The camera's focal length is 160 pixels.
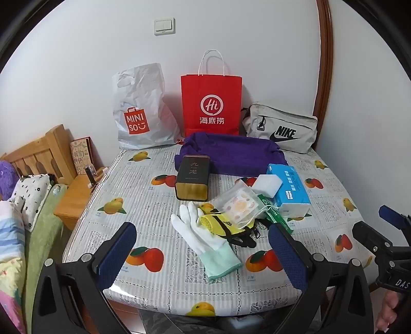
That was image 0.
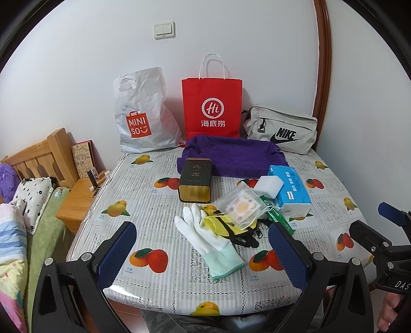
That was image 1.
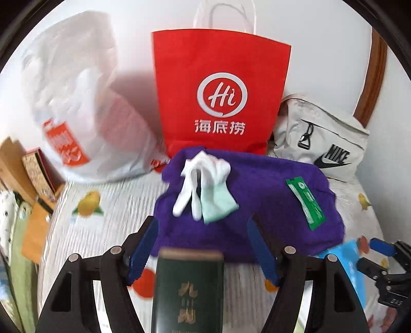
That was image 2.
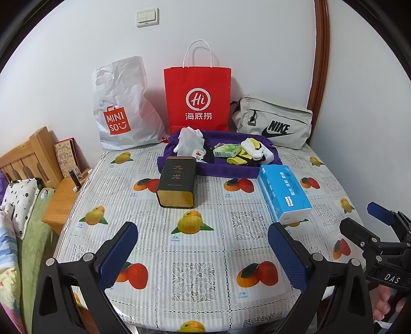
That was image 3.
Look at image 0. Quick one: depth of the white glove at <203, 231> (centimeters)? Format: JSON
{"answer_cm": 31.3}
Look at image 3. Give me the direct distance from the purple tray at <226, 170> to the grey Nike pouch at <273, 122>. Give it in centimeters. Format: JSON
{"answer_cm": 30.6}
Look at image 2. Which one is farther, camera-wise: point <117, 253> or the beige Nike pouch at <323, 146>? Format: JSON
{"answer": "beige Nike pouch at <323, 146>"}
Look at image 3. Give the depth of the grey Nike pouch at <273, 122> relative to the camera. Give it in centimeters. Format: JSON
{"answer_cm": 53.8}
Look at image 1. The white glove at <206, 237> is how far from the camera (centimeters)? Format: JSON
{"answer_cm": 31.8}
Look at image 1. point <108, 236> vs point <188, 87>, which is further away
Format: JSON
{"answer": "point <188, 87>"}
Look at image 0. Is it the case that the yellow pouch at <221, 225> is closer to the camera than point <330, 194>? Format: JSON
{"answer": true}
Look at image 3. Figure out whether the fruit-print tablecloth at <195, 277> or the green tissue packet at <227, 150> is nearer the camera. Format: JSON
{"answer": "fruit-print tablecloth"}
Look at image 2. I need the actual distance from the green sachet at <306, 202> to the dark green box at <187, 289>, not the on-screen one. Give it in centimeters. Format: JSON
{"answer_cm": 28.5}
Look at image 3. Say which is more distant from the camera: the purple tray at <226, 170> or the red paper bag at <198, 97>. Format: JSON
{"answer": "red paper bag"}
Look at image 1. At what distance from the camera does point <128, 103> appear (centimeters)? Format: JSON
{"answer_cm": 45.5}
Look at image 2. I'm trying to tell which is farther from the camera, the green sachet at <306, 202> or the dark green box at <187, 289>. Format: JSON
{"answer": "green sachet"}
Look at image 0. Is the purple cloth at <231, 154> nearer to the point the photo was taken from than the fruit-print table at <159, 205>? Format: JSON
{"answer": false}
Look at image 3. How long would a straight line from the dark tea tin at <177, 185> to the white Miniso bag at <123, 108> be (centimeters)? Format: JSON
{"answer_cm": 31.3}
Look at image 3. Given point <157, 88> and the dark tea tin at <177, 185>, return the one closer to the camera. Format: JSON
{"answer": "dark tea tin at <177, 185>"}
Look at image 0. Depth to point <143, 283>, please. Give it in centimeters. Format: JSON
{"answer_cm": 23.4}
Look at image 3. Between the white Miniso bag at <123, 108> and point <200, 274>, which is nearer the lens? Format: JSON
{"answer": "point <200, 274>"}
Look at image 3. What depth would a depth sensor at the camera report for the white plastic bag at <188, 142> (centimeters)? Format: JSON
{"answer_cm": 47.8}
